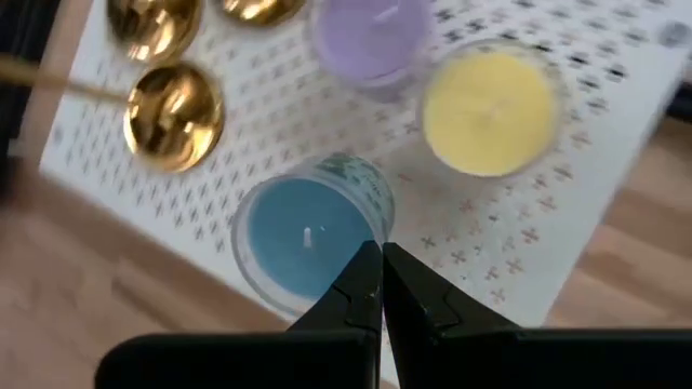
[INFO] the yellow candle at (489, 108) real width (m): 0.048
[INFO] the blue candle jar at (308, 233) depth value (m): 0.108
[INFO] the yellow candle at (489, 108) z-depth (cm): 13.0
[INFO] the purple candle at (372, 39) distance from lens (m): 0.146
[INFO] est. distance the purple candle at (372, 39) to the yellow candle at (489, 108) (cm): 5.6
